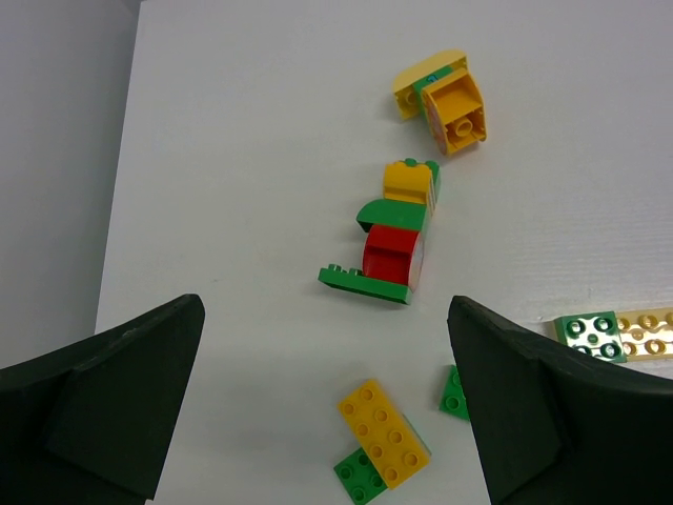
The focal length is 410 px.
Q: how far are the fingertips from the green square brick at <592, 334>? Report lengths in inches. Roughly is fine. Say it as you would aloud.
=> eight inches
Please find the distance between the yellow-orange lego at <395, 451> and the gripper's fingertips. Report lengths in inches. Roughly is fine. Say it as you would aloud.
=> seven inches
